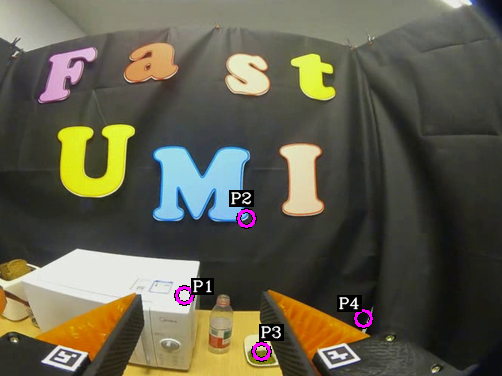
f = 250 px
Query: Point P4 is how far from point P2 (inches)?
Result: Roughly 28.3 inches.
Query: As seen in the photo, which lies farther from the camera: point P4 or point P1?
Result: That's point P4.
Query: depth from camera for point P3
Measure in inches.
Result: Its depth is about 19.5 inches.
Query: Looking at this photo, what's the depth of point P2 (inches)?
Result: Point P2 sits about 33.1 inches away.
